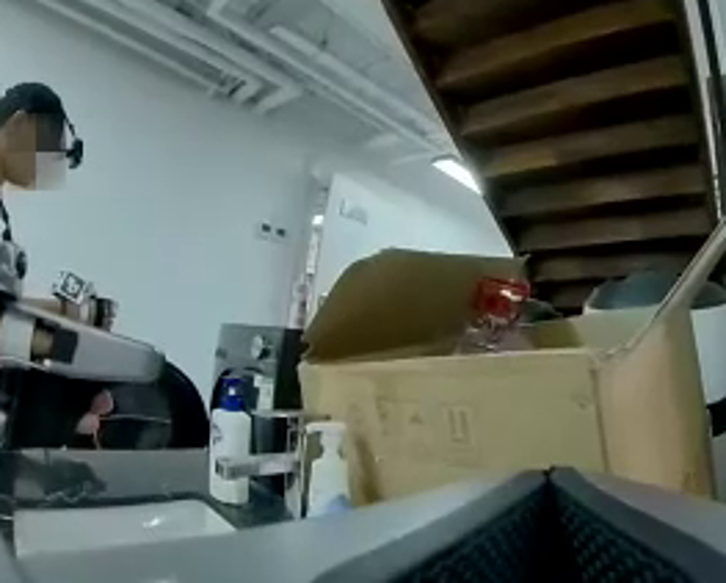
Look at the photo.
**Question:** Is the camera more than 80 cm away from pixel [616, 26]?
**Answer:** yes

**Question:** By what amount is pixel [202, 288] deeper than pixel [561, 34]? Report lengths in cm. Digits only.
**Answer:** 128

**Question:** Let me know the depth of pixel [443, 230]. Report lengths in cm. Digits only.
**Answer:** 389

